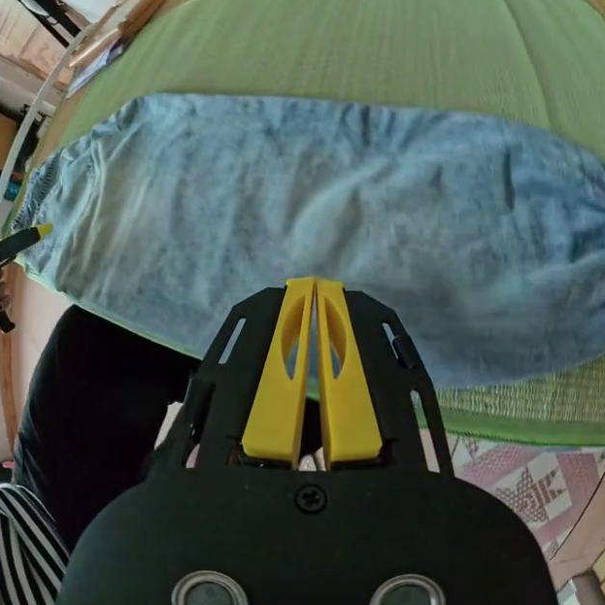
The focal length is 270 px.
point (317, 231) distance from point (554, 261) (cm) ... 22
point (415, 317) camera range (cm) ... 22
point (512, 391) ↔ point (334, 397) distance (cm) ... 22
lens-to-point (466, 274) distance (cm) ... 21
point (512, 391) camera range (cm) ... 19
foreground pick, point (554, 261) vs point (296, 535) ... point (296, 535)
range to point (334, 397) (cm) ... 7
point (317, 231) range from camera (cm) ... 26
